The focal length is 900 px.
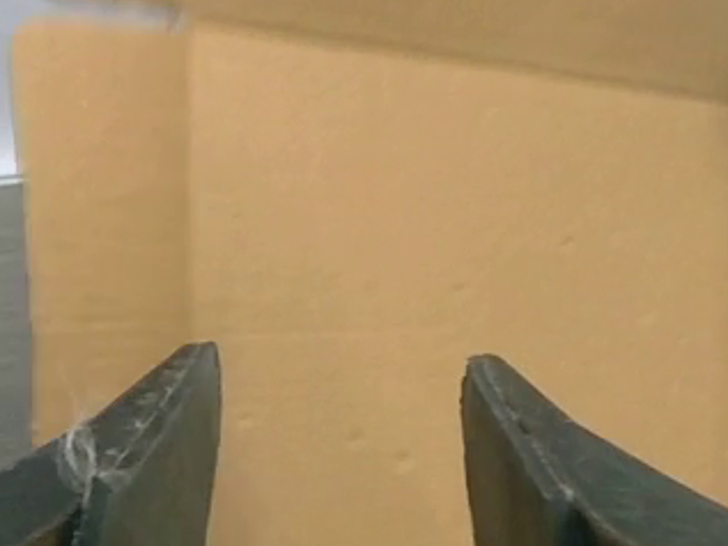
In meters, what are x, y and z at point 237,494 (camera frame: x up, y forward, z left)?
(-0.062, 0.253, 0.036)

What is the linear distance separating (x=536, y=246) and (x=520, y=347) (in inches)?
1.38

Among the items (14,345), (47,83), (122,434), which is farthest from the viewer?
(14,345)

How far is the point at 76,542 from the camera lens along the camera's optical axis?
7.8 centimetres

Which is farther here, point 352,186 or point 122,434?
point 352,186

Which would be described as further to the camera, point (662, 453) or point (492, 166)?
point (662, 453)

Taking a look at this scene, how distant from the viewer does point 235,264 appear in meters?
0.255

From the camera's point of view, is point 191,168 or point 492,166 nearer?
point 191,168

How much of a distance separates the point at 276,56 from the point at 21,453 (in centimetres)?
22.0

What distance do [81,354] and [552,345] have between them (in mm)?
160

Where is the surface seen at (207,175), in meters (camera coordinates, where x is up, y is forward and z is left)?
(0.027, 0.251, 0.044)

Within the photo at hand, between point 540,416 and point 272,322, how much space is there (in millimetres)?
155

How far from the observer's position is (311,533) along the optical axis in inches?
10.39

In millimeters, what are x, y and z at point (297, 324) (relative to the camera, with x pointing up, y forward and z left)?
(-15, 264, 20)

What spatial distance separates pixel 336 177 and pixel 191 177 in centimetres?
4.6

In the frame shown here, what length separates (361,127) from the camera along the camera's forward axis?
0.908ft

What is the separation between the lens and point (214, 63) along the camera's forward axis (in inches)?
9.95

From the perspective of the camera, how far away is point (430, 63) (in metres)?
0.290

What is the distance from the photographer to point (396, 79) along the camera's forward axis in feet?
0.929

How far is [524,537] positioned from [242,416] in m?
0.162

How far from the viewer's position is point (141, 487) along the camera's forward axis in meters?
0.098

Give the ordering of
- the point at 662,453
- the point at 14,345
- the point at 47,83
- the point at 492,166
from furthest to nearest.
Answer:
1. the point at 14,345
2. the point at 662,453
3. the point at 492,166
4. the point at 47,83

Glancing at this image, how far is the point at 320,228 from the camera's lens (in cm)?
26.9
